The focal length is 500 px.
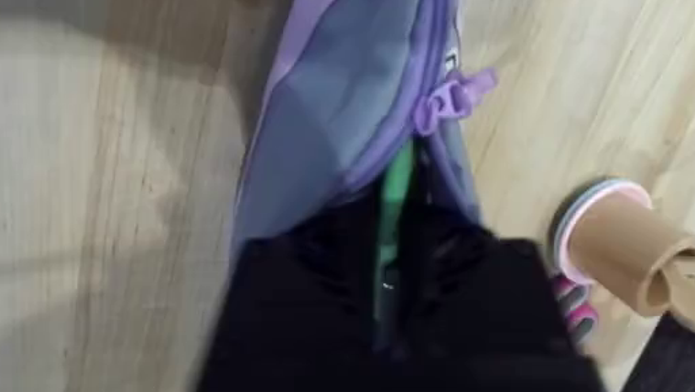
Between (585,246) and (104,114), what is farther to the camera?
(585,246)

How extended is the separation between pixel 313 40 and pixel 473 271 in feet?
0.382

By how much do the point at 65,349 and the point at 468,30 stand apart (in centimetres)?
26.0

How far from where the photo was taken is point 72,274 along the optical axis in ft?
0.807

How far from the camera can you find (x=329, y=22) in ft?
0.655

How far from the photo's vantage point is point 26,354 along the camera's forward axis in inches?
10.11

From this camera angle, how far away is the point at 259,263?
15.8 centimetres

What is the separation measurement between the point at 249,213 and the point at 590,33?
0.218m

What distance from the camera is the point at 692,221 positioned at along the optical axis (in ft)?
1.261

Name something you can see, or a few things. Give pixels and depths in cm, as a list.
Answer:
- green pen (392,206): 17.6 cm

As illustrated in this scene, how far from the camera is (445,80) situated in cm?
18.2

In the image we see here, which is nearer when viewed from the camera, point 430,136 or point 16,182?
point 430,136

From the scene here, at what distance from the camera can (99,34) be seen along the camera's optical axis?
205 millimetres

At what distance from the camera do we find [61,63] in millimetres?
206

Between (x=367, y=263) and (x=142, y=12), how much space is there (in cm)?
13.9

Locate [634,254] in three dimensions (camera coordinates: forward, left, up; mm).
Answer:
(282, -170, -35)

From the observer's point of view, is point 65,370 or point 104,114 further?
point 65,370

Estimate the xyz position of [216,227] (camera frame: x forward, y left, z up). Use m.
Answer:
(0.257, 0.066, -0.016)
